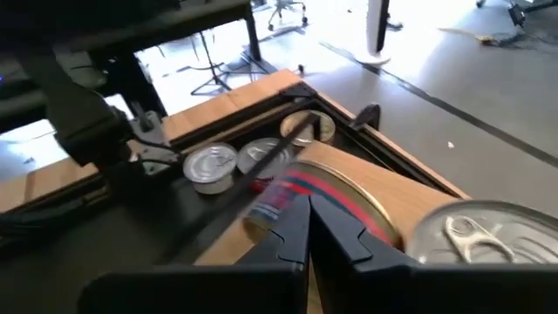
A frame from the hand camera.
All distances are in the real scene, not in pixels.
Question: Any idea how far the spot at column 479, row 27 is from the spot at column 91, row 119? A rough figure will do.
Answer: ~3.2 m

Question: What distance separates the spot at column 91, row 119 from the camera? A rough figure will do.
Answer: ~0.4 m

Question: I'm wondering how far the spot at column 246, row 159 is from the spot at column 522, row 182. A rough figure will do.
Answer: ~1.5 m

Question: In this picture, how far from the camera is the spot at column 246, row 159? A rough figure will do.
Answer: ~0.4 m

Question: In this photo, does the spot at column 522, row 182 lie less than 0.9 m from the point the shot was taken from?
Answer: no

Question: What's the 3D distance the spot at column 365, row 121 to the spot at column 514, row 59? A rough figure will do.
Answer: ~2.4 m

